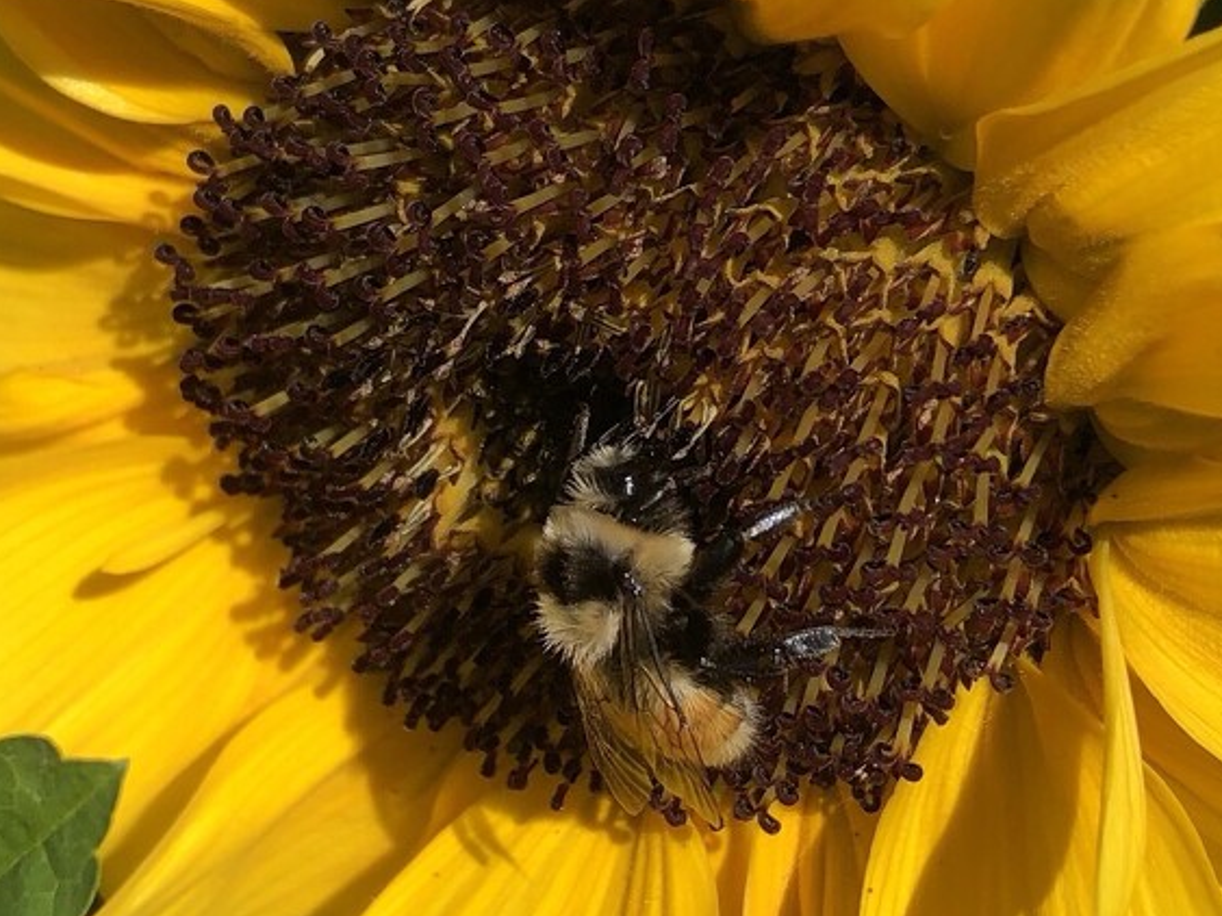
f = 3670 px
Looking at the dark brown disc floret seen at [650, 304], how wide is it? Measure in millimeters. 44
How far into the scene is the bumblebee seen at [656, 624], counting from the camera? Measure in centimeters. 16.7
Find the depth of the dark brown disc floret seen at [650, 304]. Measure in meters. 0.162
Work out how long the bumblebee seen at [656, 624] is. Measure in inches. 0.8
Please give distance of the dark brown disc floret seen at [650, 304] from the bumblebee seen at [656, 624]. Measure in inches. 0.6
